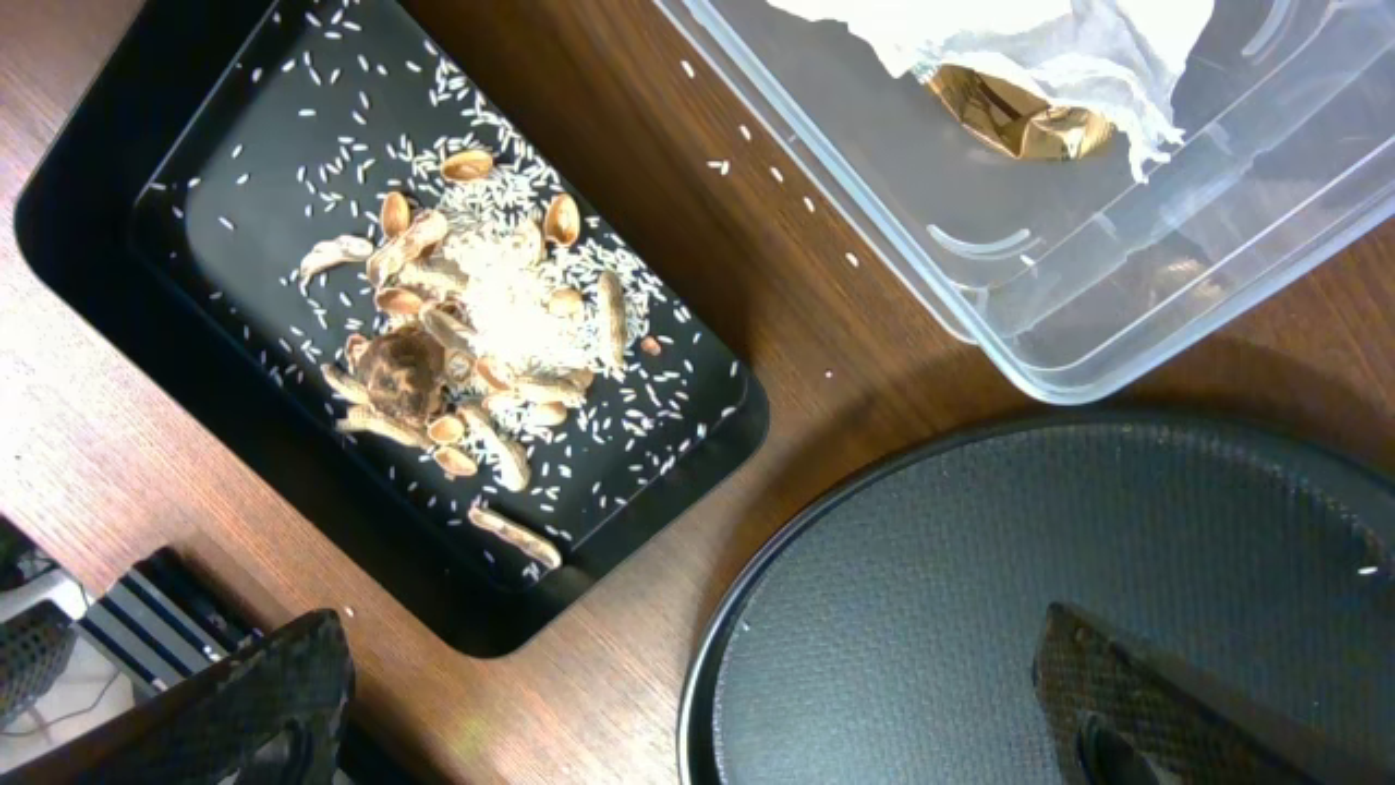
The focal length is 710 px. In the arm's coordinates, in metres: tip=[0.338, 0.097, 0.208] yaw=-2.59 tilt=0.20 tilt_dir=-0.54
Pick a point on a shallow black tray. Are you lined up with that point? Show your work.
Shallow black tray: pixel (166, 275)
Where the gripper would land: (747, 335)
Offset right in the image ~ -0.266 m
Offset up in the image ~ 0.019 m
Image right, in the arm's axes = (cos(yaw), sin(yaw)) = (cos(-2.59), sin(-2.59)) = (-0.852, -0.524)
Image up, in the arm's axes = (-sin(yaw), cos(yaw)) = (0.524, -0.852)
Move = offset right * image right + offset up * image up = -0.266 * (-0.852, -0.524) + 0.019 * (0.524, -0.852) = (0.237, 0.123) m
Target = tip + move = (0.338, 0.097) + (0.237, 0.123) = (0.575, 0.220) m
Length of the move = sqrt(0.237**2 + 0.123**2) = 0.267 m
Lined up (within 0.02 m)? 0.267 >= 0.02, so no
